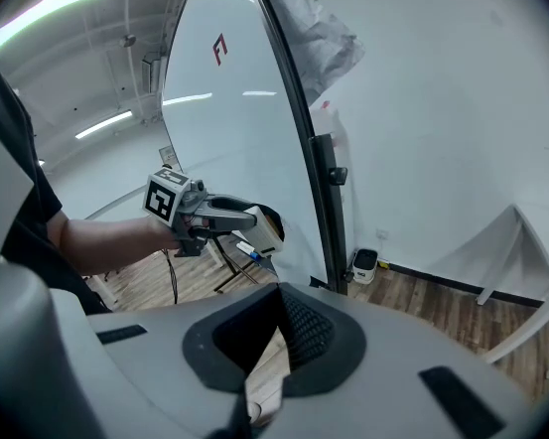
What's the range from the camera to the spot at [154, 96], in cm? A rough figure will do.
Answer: It's roughly 223 cm from the lens.
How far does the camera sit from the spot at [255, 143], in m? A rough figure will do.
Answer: Depth: 0.27 m.
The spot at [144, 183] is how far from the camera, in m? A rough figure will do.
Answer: 3.34 m or so.
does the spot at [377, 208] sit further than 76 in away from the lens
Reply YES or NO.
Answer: NO.
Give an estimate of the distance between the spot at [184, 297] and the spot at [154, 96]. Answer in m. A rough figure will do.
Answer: Around 4.12 m.
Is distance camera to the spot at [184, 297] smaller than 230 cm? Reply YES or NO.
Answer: YES.
